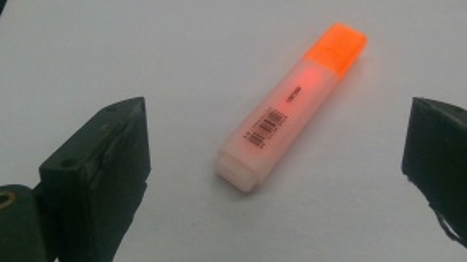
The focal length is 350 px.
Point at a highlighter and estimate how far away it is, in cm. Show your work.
Pixel: (291, 107)
Opposite edges: (272, 90), (309, 119)
Size in pixels = √((309 - 272)² + (119 - 90)²) = 47 px
Physical size ≈ 2.4 cm
Depth = focal length · physical size / size in pixels = 350 · 2.4 / 47 = 17.9 cm
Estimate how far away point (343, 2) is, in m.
0.256
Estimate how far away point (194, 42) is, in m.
0.225
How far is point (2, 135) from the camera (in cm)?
17.8
